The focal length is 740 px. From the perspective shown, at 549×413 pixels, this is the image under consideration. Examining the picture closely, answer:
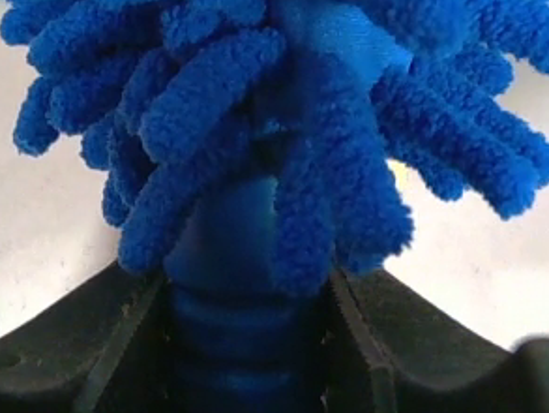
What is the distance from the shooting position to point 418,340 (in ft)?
0.277

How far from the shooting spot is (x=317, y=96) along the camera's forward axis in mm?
88

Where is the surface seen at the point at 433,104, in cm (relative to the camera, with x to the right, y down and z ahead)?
(2.0, -1.3, 9.4)

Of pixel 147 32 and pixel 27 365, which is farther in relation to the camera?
pixel 147 32

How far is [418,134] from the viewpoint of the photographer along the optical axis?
0.095 meters

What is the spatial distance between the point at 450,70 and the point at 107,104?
49 millimetres

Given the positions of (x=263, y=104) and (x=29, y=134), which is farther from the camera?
(x=29, y=134)

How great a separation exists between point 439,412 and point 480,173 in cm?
4.9

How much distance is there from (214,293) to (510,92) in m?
0.565

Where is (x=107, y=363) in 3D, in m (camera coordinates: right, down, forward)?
(-0.017, 0.016, 0.076)

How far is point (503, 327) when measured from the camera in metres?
0.564

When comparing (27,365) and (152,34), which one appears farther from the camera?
(152,34)

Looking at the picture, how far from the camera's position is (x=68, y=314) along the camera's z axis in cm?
9.3

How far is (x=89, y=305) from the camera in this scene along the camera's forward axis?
0.317ft

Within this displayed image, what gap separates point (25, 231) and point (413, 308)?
0.480 metres

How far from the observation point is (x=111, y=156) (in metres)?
0.110

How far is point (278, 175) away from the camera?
99mm

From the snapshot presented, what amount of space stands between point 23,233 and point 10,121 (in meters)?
0.089

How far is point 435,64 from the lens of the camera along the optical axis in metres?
0.100

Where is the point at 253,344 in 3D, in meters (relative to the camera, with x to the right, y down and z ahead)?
(-0.003, 0.019, 0.105)

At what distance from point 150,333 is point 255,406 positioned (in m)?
0.020
